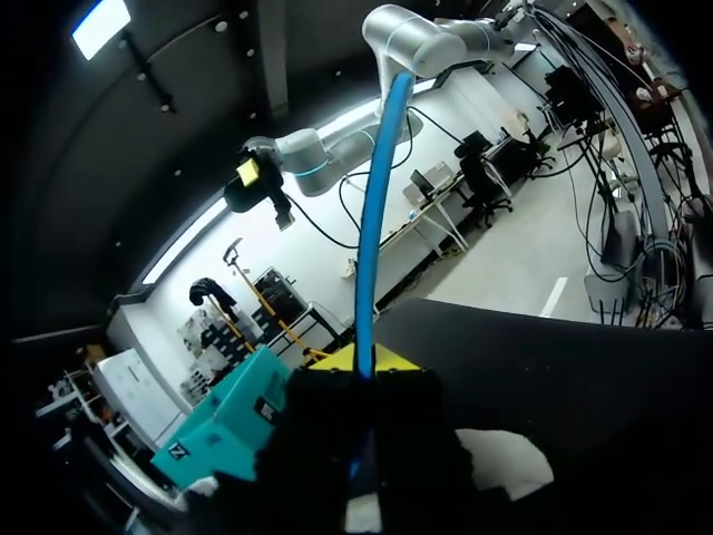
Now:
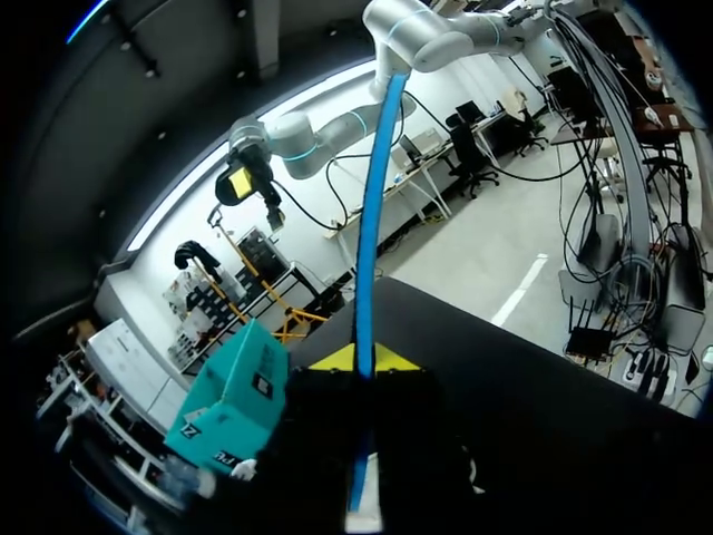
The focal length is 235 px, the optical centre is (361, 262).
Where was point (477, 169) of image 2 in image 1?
[490, 199]
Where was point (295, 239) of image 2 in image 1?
[313, 281]
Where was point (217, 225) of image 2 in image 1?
[233, 263]
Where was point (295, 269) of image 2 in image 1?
[313, 309]
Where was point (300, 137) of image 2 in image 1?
[310, 151]
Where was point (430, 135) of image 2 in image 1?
[440, 169]
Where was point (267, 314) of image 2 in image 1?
[285, 355]
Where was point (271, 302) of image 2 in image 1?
[289, 343]
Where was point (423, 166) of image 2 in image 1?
[437, 200]
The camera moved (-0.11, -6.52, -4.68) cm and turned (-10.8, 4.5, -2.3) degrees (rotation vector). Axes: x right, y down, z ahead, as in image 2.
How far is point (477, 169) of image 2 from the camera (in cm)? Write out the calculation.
Same point in image 1: (490, 199)
Lens distortion: too large to triangulate
Depth ≈ 272.1 cm
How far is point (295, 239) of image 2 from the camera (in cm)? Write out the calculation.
Same point in image 1: (313, 281)
Lens distortion: small
With the camera's turn undone = (313, 281) rotated by (10.8, -4.5, 2.3) degrees = (293, 234)
Disparity in y = 234 - 239 = -5 px, too small to triangulate
Depth ≈ 304.6 cm
